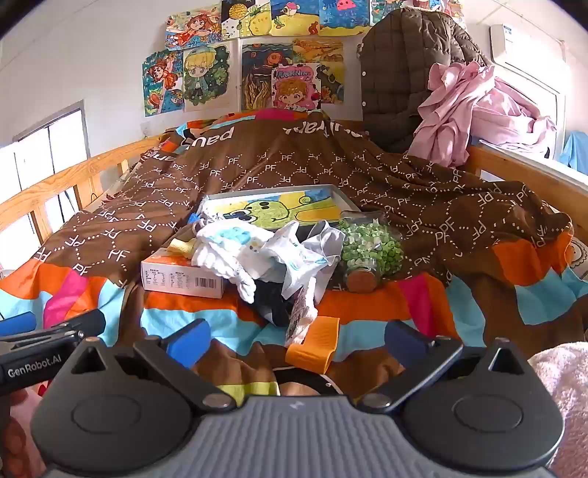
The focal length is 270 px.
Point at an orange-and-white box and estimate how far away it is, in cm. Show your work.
Position in the image: (166, 271)
Edges: (180, 294), (185, 257)
Size in pixels = √((185 - 180)² + (294 - 257)²) = 37 px
True size ≈ 5.4 cm
Distance from the camera = focal length · true size / size in pixels = 270 · 5.4 / 37 = 39.4 cm
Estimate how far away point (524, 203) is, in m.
0.359
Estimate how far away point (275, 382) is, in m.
0.244
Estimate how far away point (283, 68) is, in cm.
112.6
